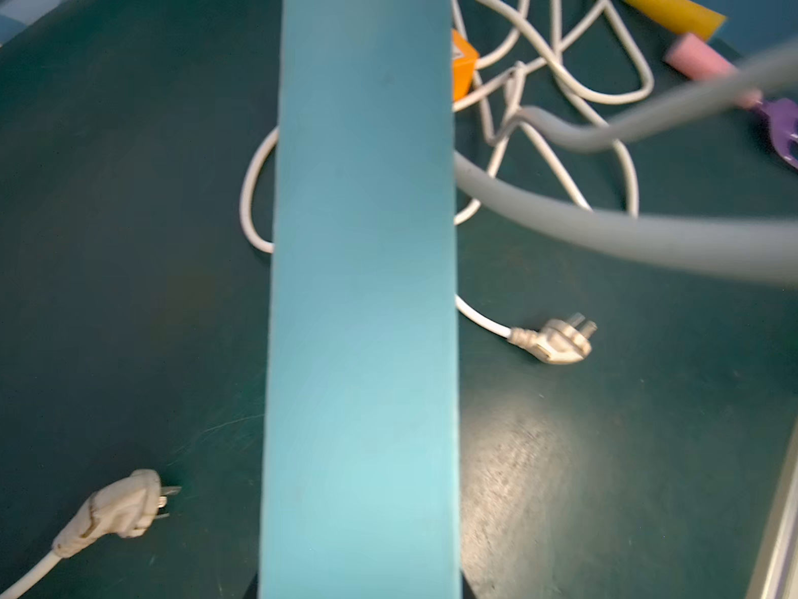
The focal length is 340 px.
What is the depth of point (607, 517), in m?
0.254
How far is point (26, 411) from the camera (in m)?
0.215
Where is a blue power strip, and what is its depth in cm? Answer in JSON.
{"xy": [361, 315], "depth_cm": 6.6}
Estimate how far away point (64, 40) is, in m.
0.272
